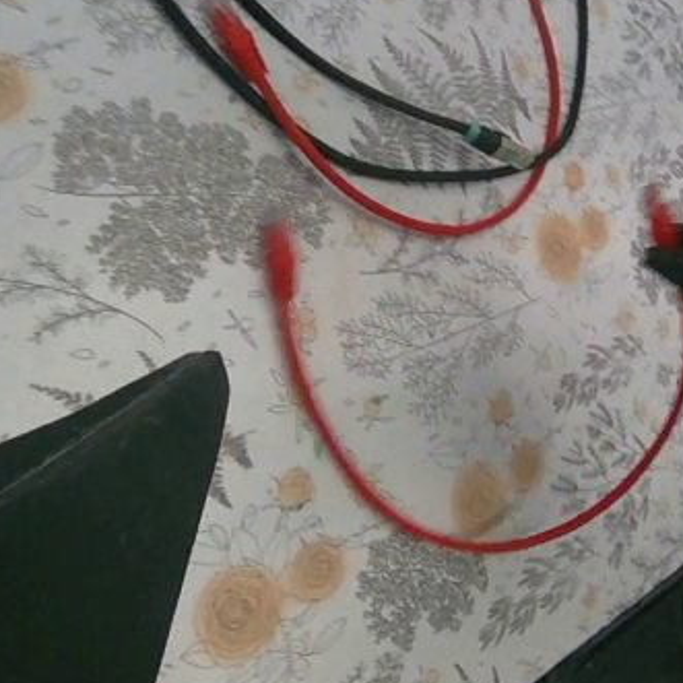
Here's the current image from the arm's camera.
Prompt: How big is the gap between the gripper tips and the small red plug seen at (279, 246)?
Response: 255 mm

